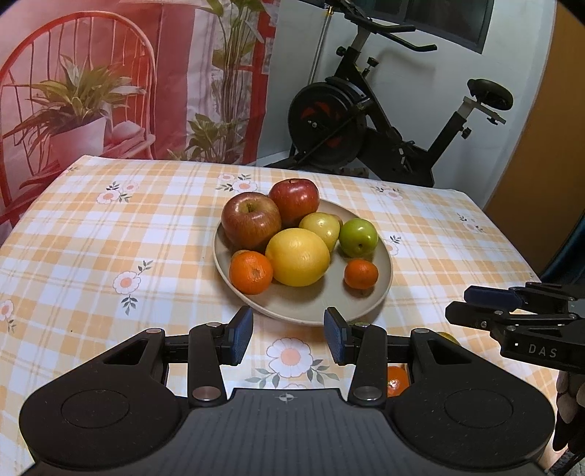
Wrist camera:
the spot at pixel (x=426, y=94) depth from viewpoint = 1.12 m
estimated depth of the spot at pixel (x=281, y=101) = 1.42 m
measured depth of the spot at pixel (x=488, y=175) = 1.08 m
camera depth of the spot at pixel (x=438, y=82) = 1.04 m
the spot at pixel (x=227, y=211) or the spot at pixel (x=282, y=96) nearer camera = the spot at pixel (x=227, y=211)
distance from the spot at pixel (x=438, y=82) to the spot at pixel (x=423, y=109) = 0.18 m
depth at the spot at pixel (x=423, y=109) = 1.17 m
